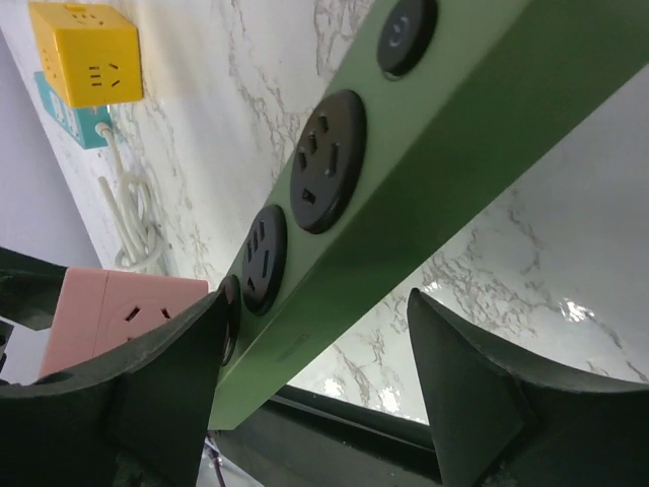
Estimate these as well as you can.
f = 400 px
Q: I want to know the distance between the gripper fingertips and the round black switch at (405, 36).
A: 96mm
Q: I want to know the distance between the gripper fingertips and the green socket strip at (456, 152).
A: 85mm
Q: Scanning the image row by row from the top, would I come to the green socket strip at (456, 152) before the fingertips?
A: yes
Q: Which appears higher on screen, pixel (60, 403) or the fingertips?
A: the fingertips
